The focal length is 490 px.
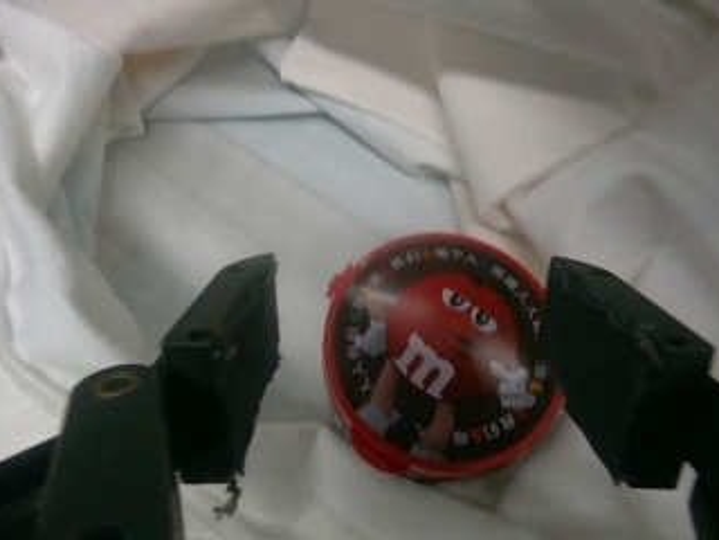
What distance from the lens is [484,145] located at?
18.7 cm

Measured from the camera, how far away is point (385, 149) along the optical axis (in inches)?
8.93

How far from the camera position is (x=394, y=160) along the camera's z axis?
8.97 inches

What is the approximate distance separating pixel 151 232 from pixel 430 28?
0.492ft

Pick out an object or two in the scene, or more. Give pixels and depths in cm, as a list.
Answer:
- white cloth bag (223,192): 23.0 cm

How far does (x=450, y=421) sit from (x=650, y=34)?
0.395ft

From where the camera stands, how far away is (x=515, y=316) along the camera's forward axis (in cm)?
12.9

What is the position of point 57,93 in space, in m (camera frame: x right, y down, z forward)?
(-0.106, -0.062, 0.171)

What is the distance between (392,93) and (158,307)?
0.458 feet

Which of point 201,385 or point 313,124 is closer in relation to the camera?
point 201,385

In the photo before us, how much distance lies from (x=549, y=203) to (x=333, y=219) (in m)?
0.094

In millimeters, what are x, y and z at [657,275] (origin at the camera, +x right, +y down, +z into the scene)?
(100, 2, 163)

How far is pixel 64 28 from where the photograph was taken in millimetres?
178

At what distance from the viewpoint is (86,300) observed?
145 millimetres

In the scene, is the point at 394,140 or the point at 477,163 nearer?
the point at 477,163

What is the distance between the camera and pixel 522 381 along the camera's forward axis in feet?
0.401

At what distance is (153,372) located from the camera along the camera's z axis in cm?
7.0

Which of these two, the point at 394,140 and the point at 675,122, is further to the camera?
the point at 394,140
